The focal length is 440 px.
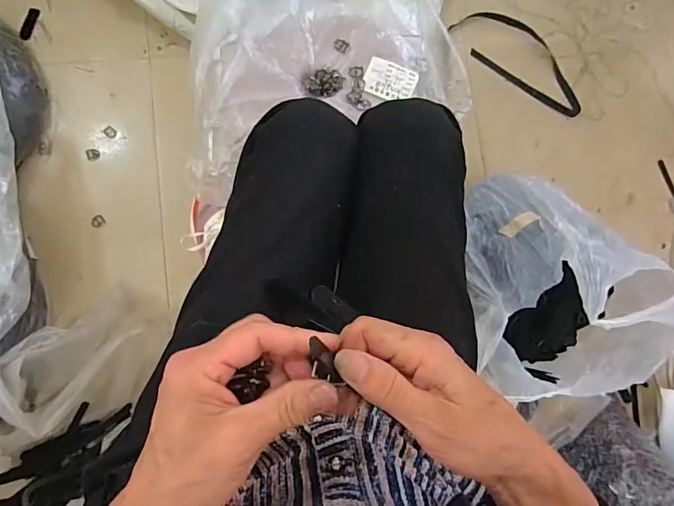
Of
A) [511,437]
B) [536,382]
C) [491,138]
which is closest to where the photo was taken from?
[511,437]

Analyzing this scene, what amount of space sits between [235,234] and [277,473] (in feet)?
0.613

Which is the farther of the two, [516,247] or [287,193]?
[516,247]

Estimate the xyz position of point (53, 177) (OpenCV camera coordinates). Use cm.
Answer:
(-49.0, -13.1, 75.3)

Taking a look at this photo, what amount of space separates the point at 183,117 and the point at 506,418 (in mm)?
757

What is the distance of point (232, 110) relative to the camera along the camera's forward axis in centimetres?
61.0

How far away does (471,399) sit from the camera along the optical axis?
0.710 feet

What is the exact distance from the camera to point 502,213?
631mm

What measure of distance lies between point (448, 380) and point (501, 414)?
0.109 feet

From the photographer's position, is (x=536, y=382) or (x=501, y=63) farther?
(x=501, y=63)

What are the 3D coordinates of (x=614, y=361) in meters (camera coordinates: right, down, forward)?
(0.376, 0.147, 0.591)

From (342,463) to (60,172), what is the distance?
72.7 cm

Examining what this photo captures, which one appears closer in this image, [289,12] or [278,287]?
[278,287]

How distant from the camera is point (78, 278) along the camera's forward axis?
73.0 centimetres

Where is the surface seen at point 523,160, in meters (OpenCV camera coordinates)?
(0.362, -0.179, 0.847)

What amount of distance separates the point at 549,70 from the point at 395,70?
424mm

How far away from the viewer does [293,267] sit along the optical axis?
0.365 meters

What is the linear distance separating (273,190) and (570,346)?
0.554 meters

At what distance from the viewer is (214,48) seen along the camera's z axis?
0.607 metres

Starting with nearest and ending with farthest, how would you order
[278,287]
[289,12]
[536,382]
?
[278,287], [536,382], [289,12]

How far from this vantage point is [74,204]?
0.756 m

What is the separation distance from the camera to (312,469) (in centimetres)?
29.4

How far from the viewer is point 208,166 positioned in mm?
617
